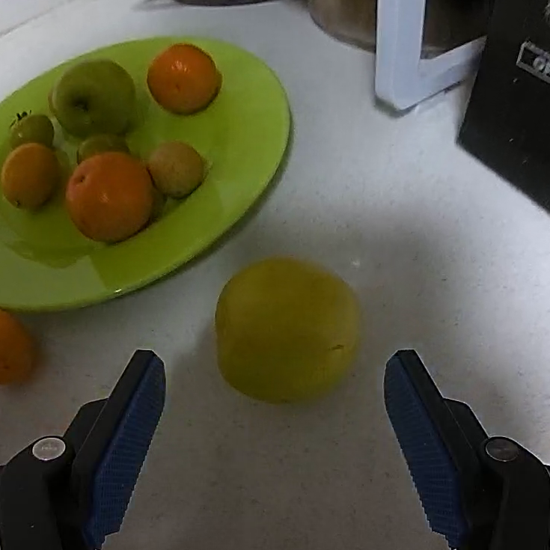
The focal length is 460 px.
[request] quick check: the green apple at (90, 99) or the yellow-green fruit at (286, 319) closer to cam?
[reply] yellow-green fruit
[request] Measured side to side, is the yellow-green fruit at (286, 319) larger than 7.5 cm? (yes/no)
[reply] no
